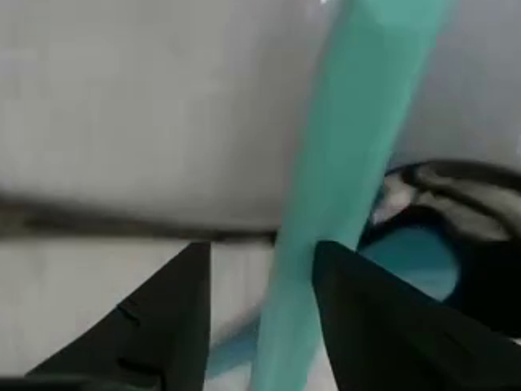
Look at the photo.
how far left-right is the teal handle at pixel (361, 103) relative to the hand
Answer: 1.5 centimeters to the right.
how far should the hand go to the side and up or down to be in front of the black spoon at pixel (513, 243)
Answer: 4.7 centimeters to the right, 0.7 centimeters up.
In the camera on the hand, the teal handle at pixel (361, 103) is how much up or down from the gripper center line?
Answer: 3.5 centimeters up.
